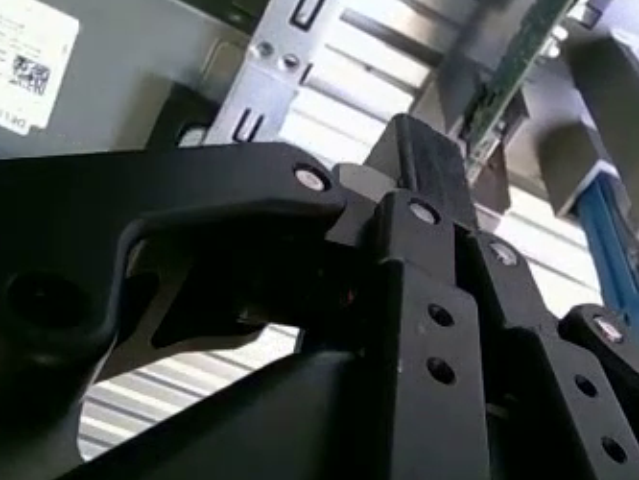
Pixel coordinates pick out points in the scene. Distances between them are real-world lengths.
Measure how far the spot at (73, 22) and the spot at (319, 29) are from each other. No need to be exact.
About 3 in, straight-line.
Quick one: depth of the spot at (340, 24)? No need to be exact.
About 14 in from the camera.
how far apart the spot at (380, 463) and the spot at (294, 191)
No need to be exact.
About 2 in apart.
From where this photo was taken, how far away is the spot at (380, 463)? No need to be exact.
Depth: 3 in.
